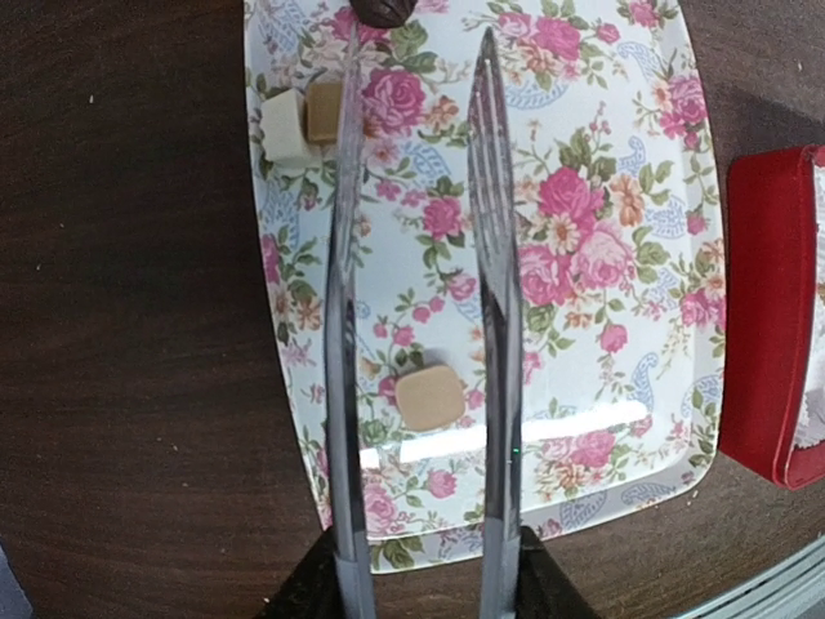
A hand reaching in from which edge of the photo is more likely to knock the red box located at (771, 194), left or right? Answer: right
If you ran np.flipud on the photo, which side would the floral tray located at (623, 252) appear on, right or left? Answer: right
